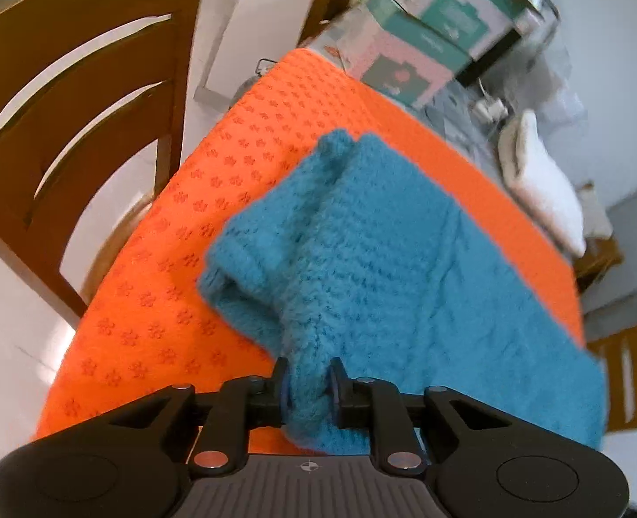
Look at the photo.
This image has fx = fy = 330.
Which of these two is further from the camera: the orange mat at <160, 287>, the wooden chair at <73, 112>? the wooden chair
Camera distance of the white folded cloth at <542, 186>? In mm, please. roughly 585 millimeters
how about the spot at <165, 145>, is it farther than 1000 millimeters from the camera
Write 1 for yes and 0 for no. 0
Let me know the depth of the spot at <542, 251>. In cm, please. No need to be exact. roughly 59 centimeters
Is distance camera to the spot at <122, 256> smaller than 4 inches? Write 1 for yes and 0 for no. 0
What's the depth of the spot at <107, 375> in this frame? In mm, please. roughly 163 millimeters
